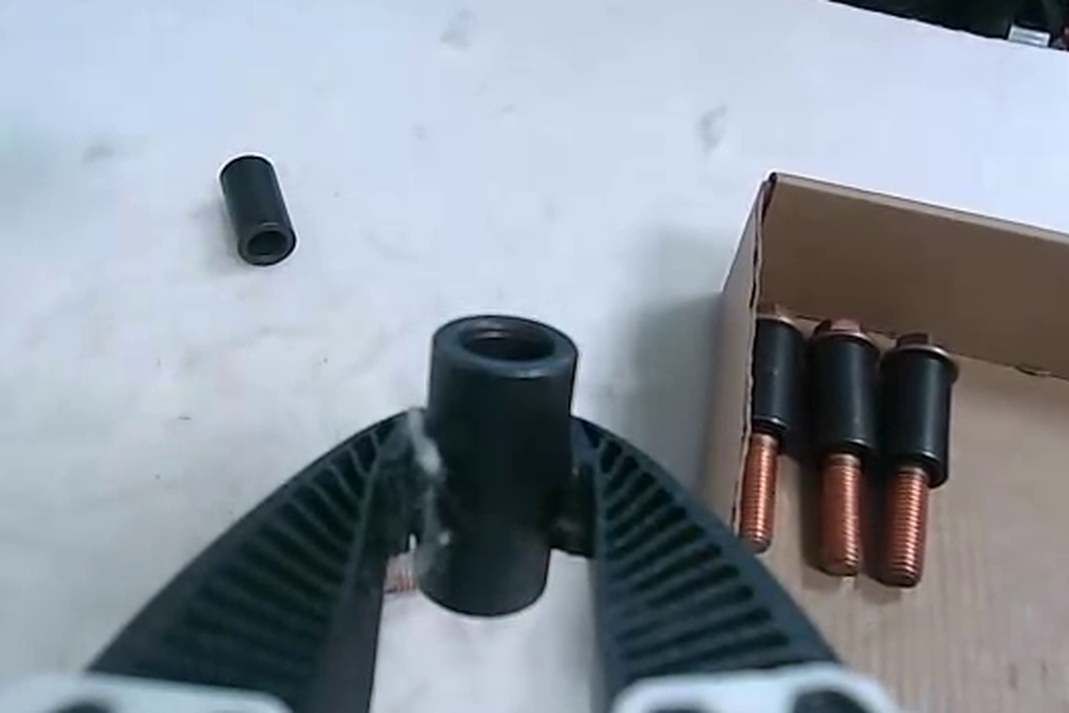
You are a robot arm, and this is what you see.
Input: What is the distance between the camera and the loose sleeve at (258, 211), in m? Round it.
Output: 0.27
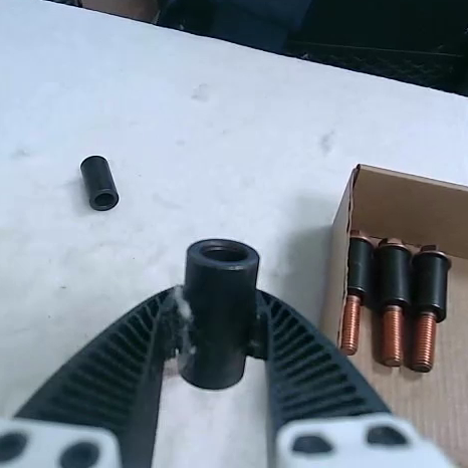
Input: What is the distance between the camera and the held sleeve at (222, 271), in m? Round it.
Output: 0.12
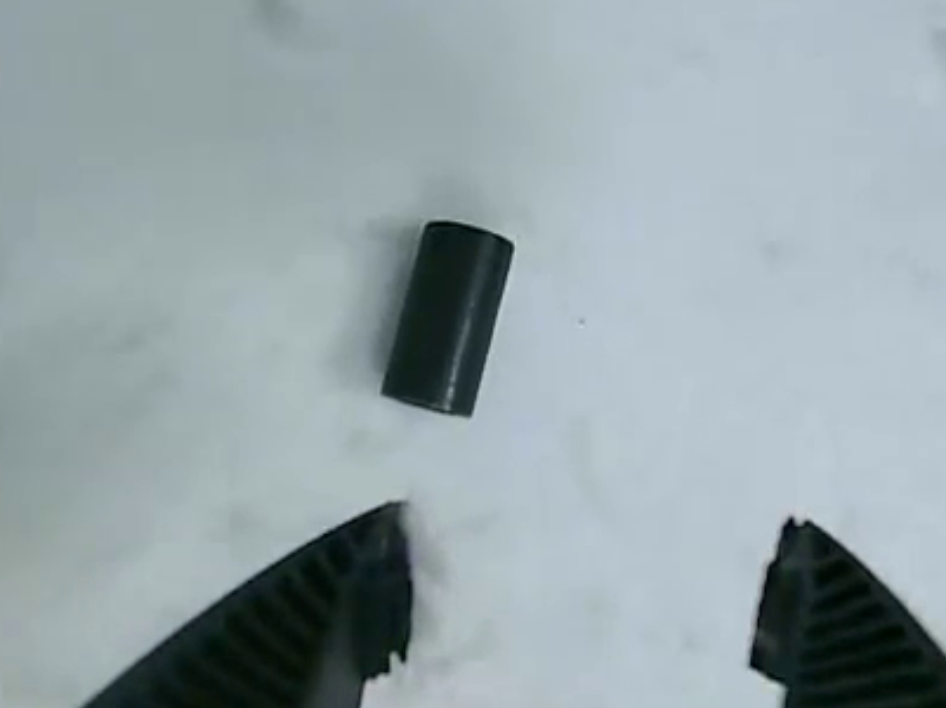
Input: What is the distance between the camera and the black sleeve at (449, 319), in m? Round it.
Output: 0.19
